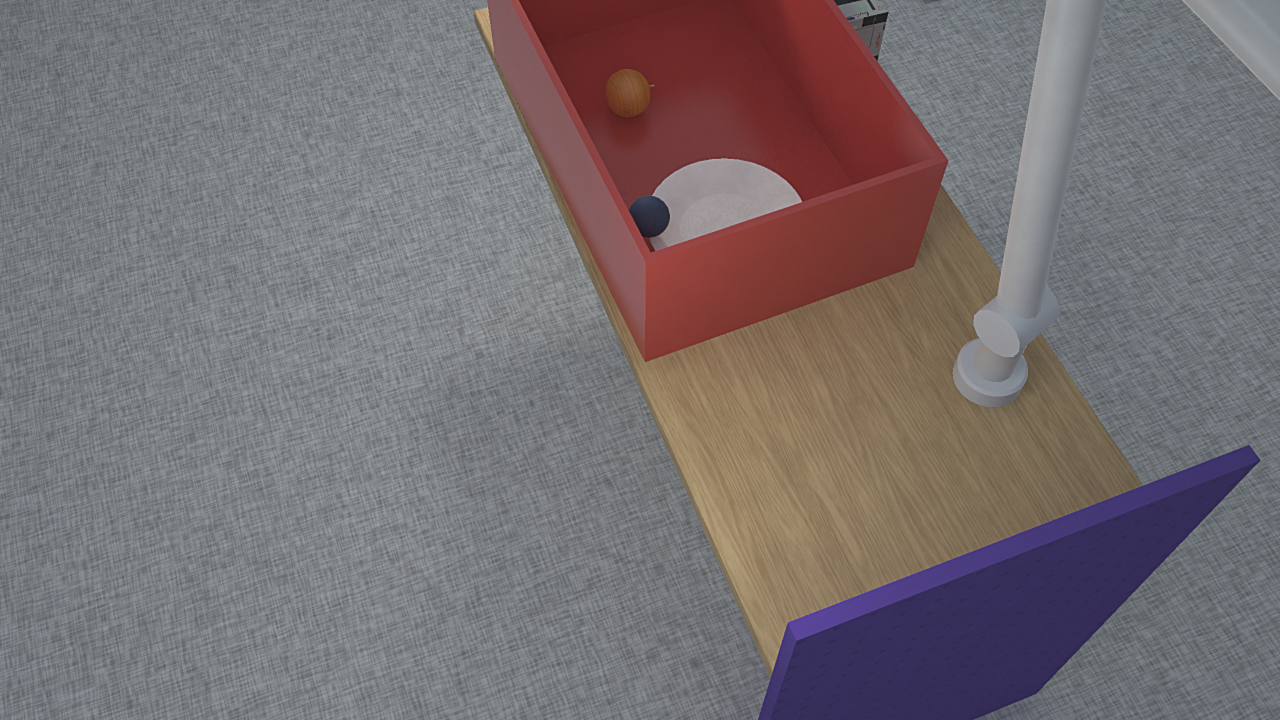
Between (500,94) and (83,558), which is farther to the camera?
(500,94)

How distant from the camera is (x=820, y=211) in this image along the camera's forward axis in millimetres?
1456

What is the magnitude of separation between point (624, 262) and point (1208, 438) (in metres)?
1.346

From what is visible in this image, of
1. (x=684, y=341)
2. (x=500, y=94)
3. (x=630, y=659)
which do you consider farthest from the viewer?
(x=500, y=94)

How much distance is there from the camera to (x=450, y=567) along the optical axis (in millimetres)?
2126

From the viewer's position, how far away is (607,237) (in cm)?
154.5

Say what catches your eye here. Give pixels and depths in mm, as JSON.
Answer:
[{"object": "ball", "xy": [650, 215], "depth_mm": 1612}]

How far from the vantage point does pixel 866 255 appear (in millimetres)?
1587

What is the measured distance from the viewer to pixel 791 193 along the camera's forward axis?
5.578 ft

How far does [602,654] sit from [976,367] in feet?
2.817

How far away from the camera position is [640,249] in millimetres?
1406

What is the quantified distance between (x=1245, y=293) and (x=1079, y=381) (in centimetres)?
42.5

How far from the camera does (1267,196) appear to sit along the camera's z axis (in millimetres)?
2565

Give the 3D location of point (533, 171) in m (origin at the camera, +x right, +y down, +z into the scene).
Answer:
(-0.228, -0.404, 2.599)

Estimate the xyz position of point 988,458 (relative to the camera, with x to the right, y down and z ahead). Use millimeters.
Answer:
(434, 123, 1511)

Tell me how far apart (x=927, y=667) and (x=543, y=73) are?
2.953 ft

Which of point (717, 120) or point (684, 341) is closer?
point (684, 341)

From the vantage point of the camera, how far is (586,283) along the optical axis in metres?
2.445
